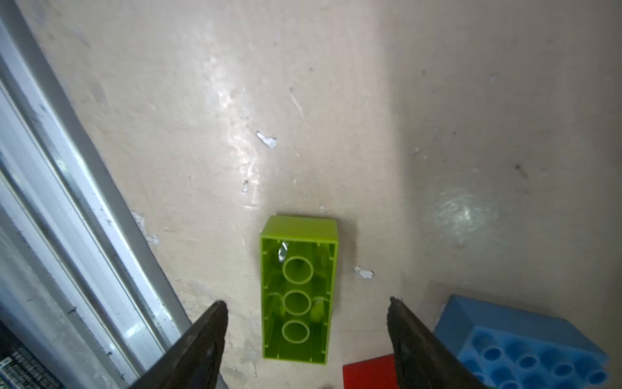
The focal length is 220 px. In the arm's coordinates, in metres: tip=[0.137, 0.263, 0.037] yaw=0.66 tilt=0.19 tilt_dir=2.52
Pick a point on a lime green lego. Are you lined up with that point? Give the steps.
Lime green lego: at (299, 268)
Where the gripper would land: (305, 307)
Error right in the picture: about -0.004 m
Error up in the picture: about 0.017 m
Picture right, in the arm's axes = (cos(yaw), sin(yaw)) = (cos(0.66), sin(0.66)) = (0.790, 0.613)
Picture up, in the arm's axes = (-sin(yaw), cos(yaw)) = (-0.613, 0.790)
Move = error right * picture right + error up * picture up = -0.004 * (0.790, 0.613) + 0.017 * (-0.613, 0.790) = (-0.014, 0.011) m
New position = tip + move = (0.137, 0.263) + (-0.014, 0.011) = (0.123, 0.274) m
Distance to move = sqrt((-0.014)^2 + 0.011^2) = 0.018 m
Lined up (within 0.02 m)? 0.018 < 0.02, so yes
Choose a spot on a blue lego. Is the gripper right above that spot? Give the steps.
Blue lego: at (519, 349)
Where the gripper would land: (305, 307)
Error right in the picture: about 0.098 m
Error up in the picture: about -0.018 m
Picture right, in the arm's axes = (cos(yaw), sin(yaw)) = (cos(0.66), sin(0.66)) = (0.790, 0.613)
Picture up, in the arm's axes = (-sin(yaw), cos(yaw)) = (-0.613, 0.790)
Move = error right * picture right + error up * picture up = 0.098 * (0.790, 0.613) + (-0.018) * (-0.613, 0.790) = (0.088, 0.046) m
New position = tip + move = (0.137, 0.263) + (0.088, 0.046) = (0.225, 0.309) m
Distance to move = sqrt(0.088^2 + 0.046^2) = 0.099 m
Lined up (within 0.02 m)? 0.099 >= 0.02, so no
